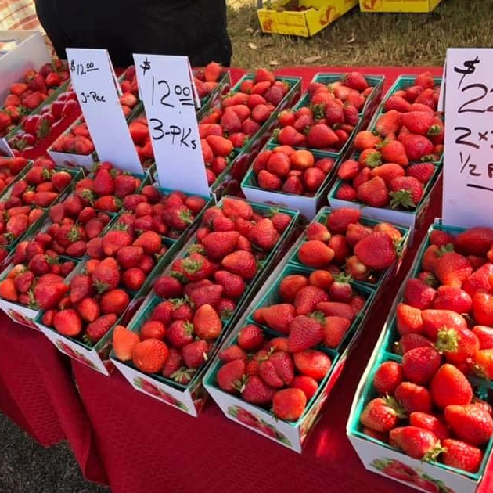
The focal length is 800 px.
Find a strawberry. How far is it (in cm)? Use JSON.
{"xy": [470, 423], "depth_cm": 66.5}
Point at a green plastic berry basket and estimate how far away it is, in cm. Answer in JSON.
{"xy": [480, 392], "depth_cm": 68.9}
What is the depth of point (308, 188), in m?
0.921
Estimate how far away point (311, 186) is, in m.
0.917
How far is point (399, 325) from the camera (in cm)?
74.0
